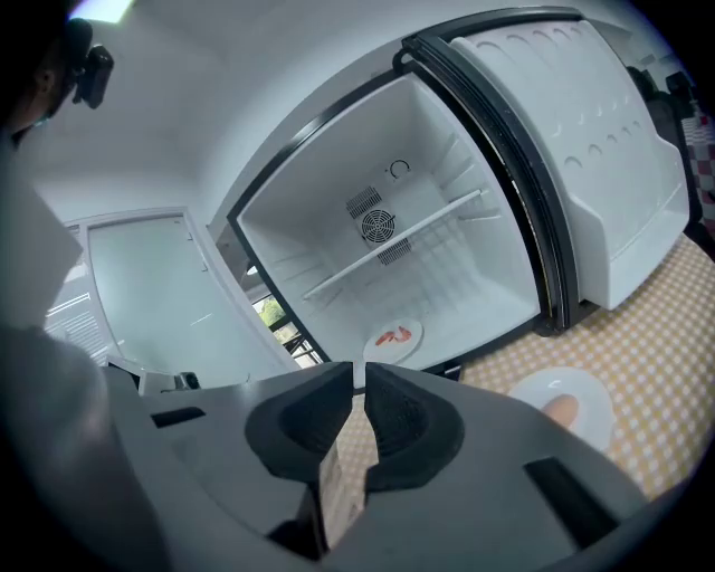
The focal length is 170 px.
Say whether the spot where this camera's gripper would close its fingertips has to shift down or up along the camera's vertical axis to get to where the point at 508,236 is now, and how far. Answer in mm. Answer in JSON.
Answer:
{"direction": "up", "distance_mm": 122}

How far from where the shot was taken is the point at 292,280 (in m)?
0.322

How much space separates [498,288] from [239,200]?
54.8 cm

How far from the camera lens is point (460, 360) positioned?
0.258 m

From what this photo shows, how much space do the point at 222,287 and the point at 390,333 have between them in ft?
5.098

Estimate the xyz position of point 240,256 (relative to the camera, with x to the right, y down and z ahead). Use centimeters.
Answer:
(-258.6, -58.8, 326.6)

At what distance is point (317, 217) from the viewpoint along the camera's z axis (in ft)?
1.461

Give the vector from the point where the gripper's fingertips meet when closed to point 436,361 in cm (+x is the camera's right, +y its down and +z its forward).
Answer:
(14.7, 8.8, 16.4)

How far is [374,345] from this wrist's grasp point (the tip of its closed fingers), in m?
0.324

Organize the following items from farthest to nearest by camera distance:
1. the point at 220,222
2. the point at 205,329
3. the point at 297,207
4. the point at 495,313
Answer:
1. the point at 220,222
2. the point at 205,329
3. the point at 297,207
4. the point at 495,313

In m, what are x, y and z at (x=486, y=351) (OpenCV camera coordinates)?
(0.225, 0.120, 0.242)

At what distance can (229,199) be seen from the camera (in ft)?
4.085

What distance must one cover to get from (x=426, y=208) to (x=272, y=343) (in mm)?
1558

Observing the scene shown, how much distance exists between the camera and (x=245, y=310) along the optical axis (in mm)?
1327

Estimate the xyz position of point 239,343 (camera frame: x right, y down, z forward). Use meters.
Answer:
(-1.016, 0.520, 1.231)

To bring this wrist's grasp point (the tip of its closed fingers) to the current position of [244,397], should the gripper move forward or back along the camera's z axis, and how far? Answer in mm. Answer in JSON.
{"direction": "back", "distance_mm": 60}

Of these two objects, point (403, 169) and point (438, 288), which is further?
point (438, 288)

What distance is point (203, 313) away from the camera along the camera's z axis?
3.568 feet

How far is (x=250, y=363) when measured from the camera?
1228 millimetres

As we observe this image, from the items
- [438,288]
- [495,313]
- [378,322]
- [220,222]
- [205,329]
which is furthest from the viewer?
[220,222]

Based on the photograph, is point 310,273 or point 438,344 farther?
point 310,273

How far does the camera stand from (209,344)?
1.034 m

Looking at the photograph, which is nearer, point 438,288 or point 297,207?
point 297,207

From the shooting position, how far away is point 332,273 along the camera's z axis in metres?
0.471

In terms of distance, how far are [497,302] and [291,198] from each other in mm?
464

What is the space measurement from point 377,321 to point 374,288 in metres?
0.103

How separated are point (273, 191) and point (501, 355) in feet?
1.657
